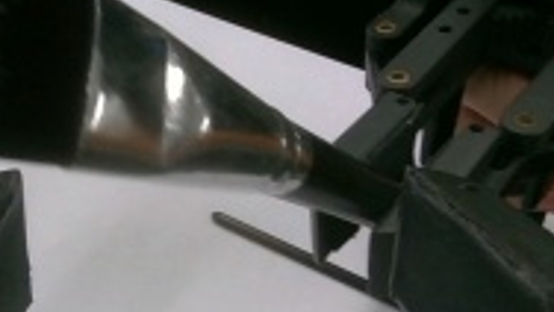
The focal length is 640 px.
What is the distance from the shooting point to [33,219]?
28.0cm

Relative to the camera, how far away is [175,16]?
20.45 inches

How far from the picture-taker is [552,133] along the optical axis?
160mm

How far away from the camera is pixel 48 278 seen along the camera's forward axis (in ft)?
0.832

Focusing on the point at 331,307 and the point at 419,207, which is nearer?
the point at 419,207

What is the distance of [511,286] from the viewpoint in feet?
0.250

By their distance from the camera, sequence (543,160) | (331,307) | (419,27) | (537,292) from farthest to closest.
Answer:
(331,307) > (419,27) > (543,160) > (537,292)

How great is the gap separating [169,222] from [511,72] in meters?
0.167

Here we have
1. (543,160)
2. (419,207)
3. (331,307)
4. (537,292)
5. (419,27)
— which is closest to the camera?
(537,292)

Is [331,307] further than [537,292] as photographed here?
Yes

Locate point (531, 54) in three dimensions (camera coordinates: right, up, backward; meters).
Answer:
(0.070, 0.028, -0.198)

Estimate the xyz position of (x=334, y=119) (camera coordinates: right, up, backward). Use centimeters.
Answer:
(3.5, 2.4, -44.1)

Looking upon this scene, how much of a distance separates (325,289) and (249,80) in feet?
0.654

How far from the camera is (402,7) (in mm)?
198

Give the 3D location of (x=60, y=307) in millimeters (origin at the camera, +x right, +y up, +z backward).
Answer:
(-86, -61, -243)

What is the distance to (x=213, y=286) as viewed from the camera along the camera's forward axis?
280 mm

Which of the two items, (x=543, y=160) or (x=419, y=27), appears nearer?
(x=543, y=160)

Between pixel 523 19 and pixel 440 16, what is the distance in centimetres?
2.2

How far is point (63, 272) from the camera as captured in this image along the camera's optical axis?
0.259m

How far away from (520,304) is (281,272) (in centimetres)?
23.1

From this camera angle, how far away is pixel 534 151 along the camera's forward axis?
156mm

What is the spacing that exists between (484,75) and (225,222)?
0.149m
